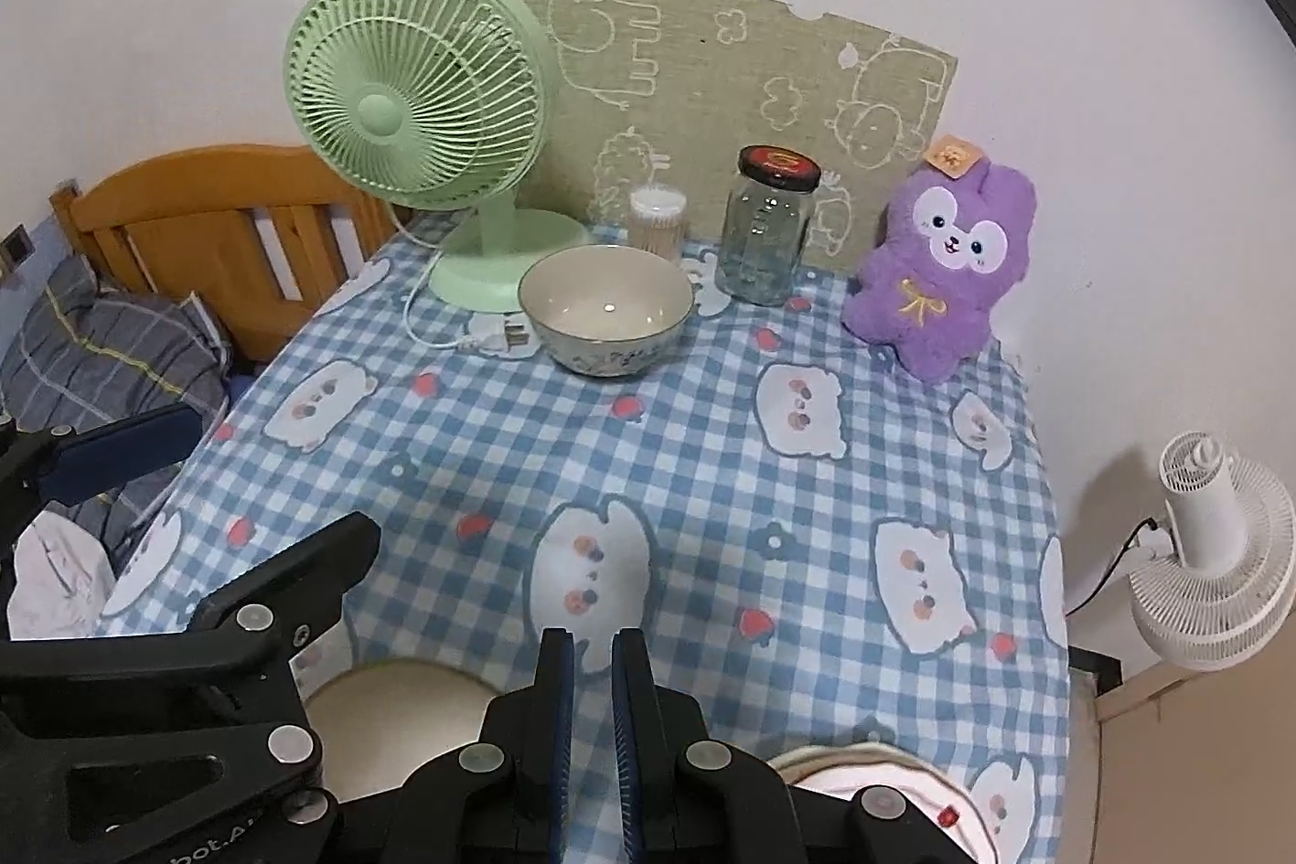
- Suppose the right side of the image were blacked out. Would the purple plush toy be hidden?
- Yes
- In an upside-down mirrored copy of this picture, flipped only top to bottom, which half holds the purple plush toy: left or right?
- Right
